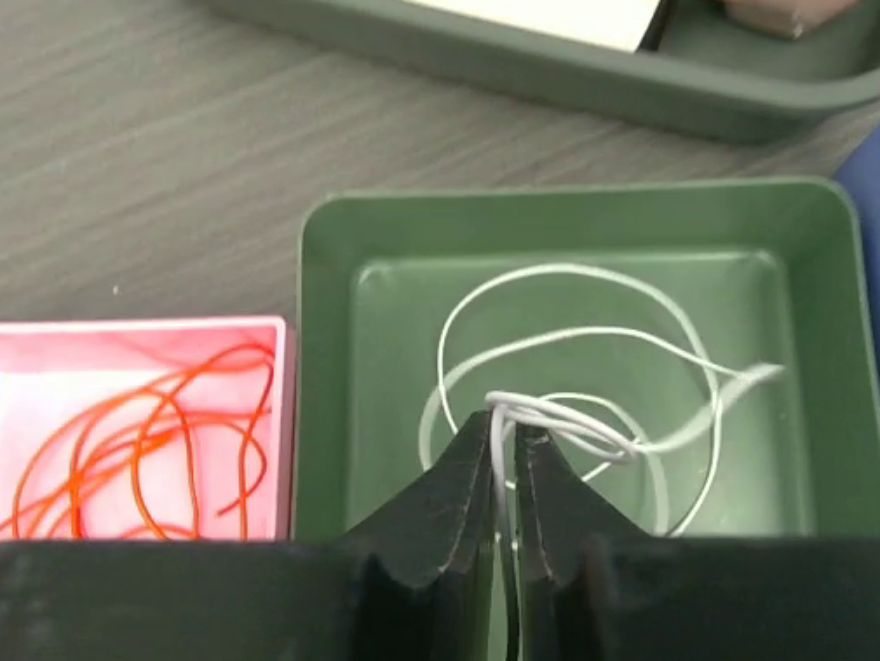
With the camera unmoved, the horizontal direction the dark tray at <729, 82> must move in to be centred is left.
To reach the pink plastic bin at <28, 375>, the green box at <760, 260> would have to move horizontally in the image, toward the left.
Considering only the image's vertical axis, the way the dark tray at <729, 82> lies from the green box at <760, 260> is up.
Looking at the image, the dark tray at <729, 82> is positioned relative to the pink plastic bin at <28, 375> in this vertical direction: up.
